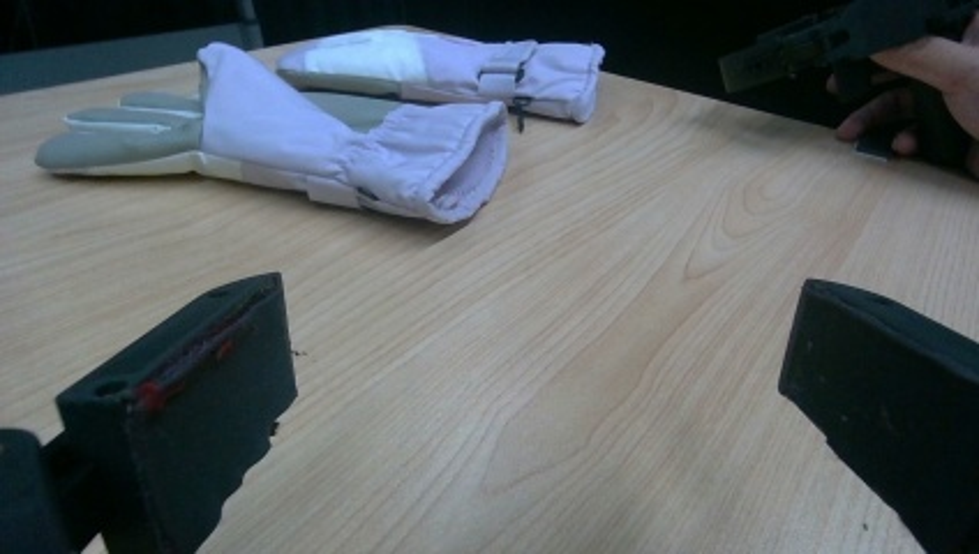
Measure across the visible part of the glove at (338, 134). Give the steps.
True size ≈ 23.3 cm
Endpoints: (121, 106), (504, 156)
Size in the image = √((504 - 121)² + (156 - 106)²) = 386 px
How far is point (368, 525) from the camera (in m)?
0.127
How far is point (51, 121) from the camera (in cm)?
33.3
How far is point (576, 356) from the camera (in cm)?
17.7
